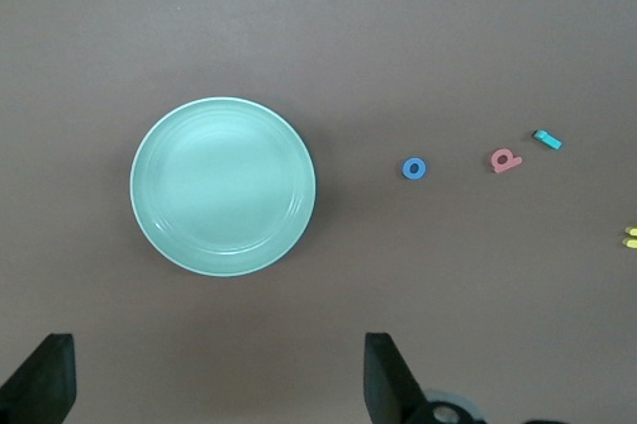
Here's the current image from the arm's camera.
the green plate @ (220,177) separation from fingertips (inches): 15
